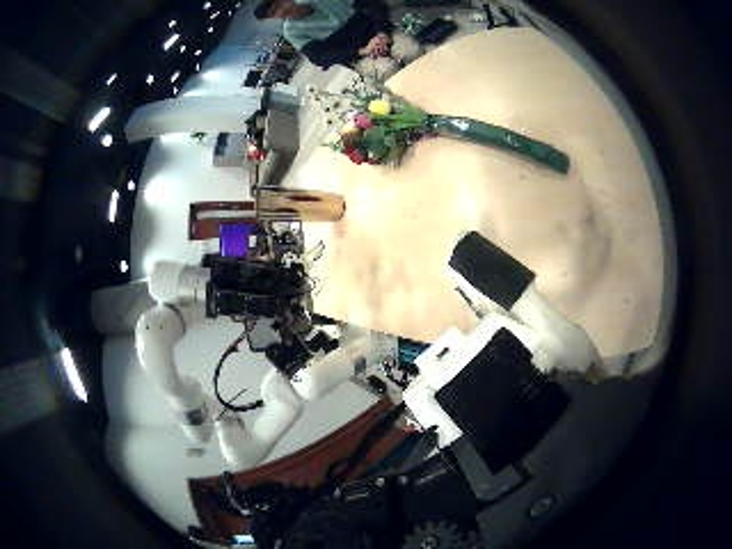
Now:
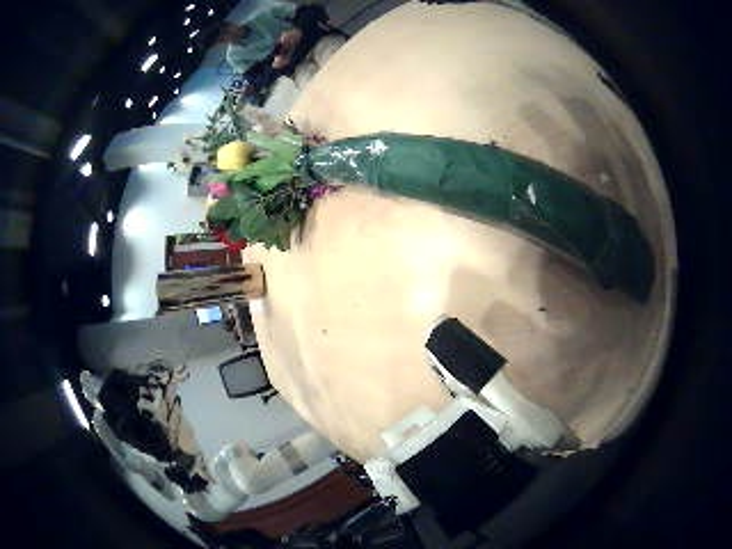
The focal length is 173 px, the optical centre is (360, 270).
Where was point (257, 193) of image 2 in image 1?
[390, 129]
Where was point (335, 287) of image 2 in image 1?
[428, 184]
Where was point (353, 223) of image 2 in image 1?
[443, 152]
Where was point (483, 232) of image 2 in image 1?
[499, 154]
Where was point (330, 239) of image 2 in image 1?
[426, 160]
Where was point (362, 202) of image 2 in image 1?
[448, 143]
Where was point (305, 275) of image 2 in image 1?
[401, 185]
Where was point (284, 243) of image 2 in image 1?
[395, 162]
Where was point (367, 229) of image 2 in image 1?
[451, 154]
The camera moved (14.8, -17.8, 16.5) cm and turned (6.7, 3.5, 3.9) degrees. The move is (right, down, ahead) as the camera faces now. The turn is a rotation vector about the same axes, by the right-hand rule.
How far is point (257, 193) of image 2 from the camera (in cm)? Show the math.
Same point in image 1: (390, 129)
Lens distortion: too large to triangulate
Depth ≈ 17.9 cm
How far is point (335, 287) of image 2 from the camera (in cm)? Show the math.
Same point in image 1: (428, 184)
Lens distortion: too large to triangulate
Depth ≈ 20.7 cm
